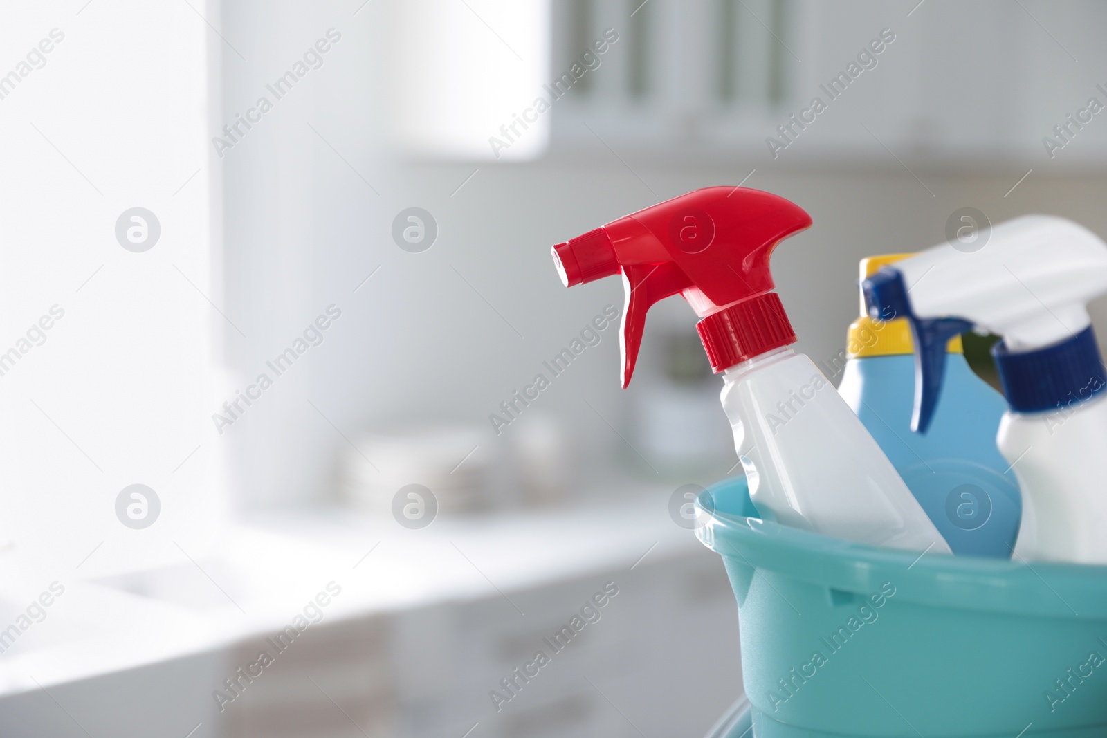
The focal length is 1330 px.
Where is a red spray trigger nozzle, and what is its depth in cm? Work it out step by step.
Location: (694, 267)
Endpoints: (555, 260), (772, 276)
Apparent size = sqrt((772 - 555)^2 + (276 - 260)^2) = 218 px
Real size: about 9.9 cm
Depth = focal length * real size / apparent size = 1330 * 9.9 / 218 = 60.4 cm
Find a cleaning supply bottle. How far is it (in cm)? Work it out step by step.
Location: (755, 360)
Endpoints: (645, 210), (888, 546)
Apparent size = sqrt((888 - 645)^2 + (546 - 210)^2) = 415 px
Real size: about 18.4 cm
Depth = focal length * real size / apparent size = 1330 * 18.4 / 415 = 59.0 cm
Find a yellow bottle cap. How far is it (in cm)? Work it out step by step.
Location: (880, 328)
Endpoints: (866, 258), (892, 354)
Apparent size = sqrt((892 - 866)^2 + (354 - 258)^2) = 99 px
Real size: about 5.1 cm
Depth = focal length * real size / apparent size = 1330 * 5.1 / 99 = 68.5 cm
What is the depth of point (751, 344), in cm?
59.1
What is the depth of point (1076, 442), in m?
0.541
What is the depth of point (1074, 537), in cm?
54.3
